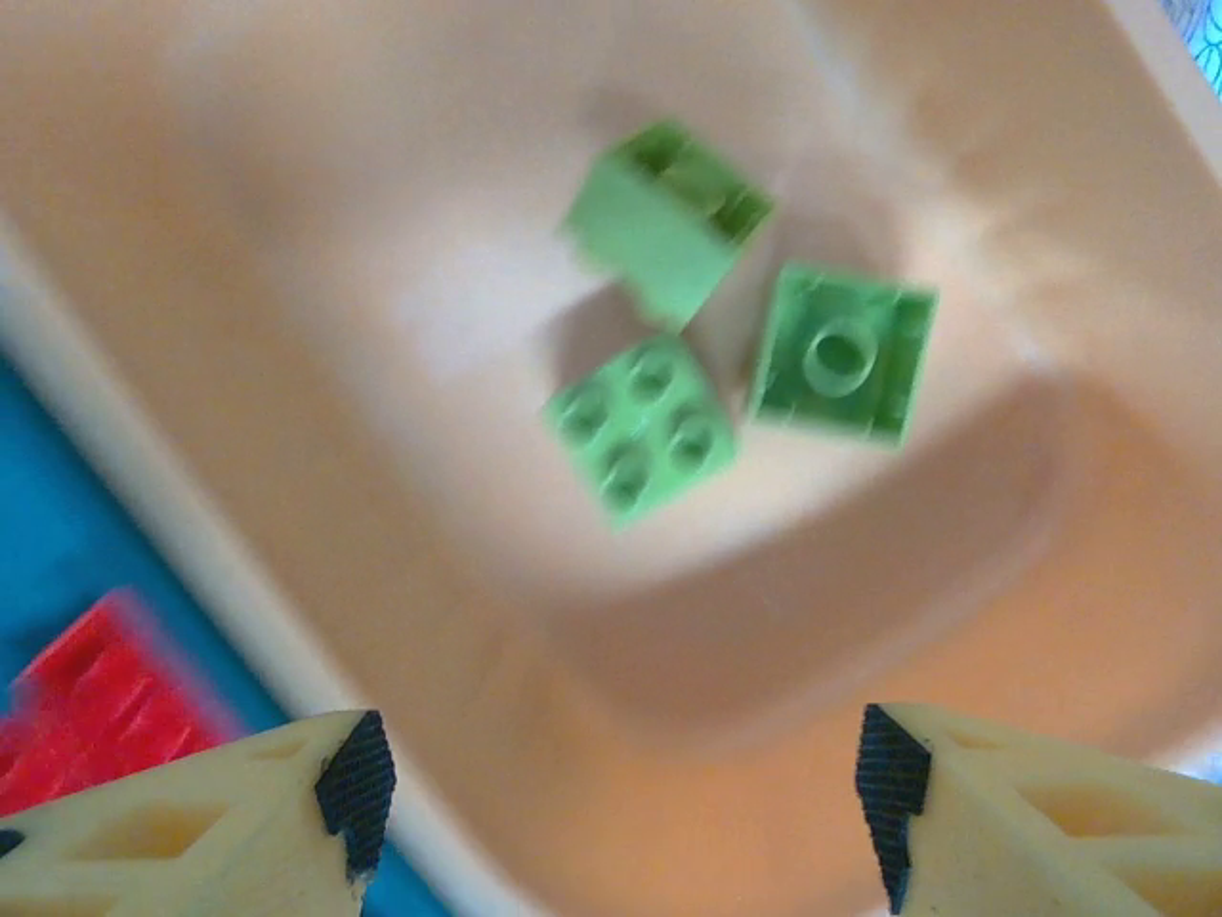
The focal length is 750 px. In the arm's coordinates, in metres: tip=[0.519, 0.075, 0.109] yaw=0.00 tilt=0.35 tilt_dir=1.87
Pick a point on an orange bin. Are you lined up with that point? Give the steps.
Orange bin: at (764, 765)
Where the gripper would land: (660, 567)
Offset right in the picture ≈ 0.025 m
Offset up in the picture ≈ -0.044 m
Picture right, in the arm's axes = (cos(yaw), sin(yaw)) = (cos(0.00), sin(0.00)) = (1.000, 0.000)
Picture up, in the arm's axes = (-sin(yaw), cos(yaw)) = (0.000, 1.000)
Move = offset right × picture right + offset up × picture up = 0.025 × (1.000, 0.000) + (-0.044) × (0.000, 1.000) = (0.025, -0.044) m
Target = tip + move = (0.519, 0.075) + (0.025, -0.044) = (0.544, 0.031) m
Length of the move = √(0.025² + (-0.044)²) = 0.051 m
Lined up (within 0.02 m)? 0.051 ≥ 0.02, so no
